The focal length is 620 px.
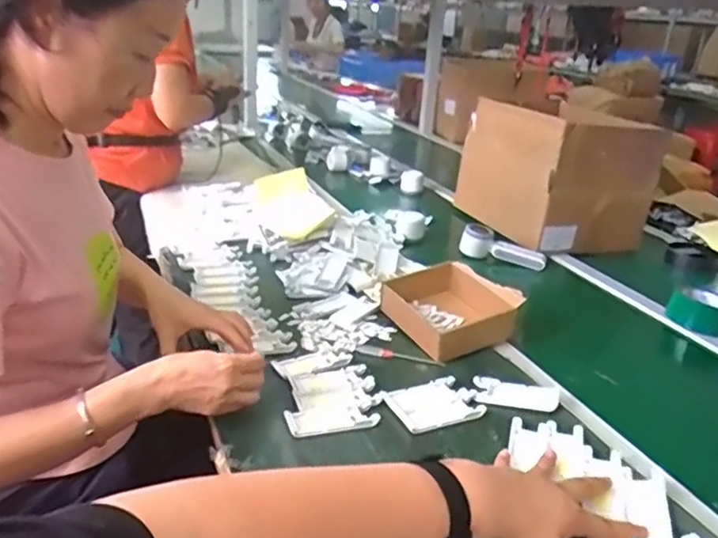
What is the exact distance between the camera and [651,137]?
3.941 feet

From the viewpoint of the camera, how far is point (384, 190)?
1673mm

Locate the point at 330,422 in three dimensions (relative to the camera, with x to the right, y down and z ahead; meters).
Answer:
(-0.032, 0.176, 0.708)

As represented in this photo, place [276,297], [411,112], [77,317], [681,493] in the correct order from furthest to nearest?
[411,112] → [276,297] → [77,317] → [681,493]

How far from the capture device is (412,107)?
244.0 centimetres

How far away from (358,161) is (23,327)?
124.2cm

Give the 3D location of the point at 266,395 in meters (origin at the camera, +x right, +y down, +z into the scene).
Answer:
(-0.105, 0.143, 0.705)

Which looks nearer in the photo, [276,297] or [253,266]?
[276,297]

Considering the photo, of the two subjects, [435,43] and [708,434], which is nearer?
[708,434]

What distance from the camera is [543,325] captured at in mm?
1216

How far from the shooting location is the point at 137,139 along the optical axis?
4.562 ft

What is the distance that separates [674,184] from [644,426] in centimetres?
66.9

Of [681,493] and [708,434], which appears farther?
[708,434]

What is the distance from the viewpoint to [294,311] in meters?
0.945

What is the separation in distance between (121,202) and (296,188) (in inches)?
15.99

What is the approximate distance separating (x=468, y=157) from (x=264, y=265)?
57.5 cm

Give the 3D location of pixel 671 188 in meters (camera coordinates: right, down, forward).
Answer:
(0.773, -0.199, 1.535)

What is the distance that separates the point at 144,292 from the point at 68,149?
0.202m

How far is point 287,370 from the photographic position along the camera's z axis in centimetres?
80.0

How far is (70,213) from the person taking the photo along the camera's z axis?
2.289 ft

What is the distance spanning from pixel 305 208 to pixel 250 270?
23.2 centimetres

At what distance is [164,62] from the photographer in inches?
48.67

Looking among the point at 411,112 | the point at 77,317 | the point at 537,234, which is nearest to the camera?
the point at 77,317
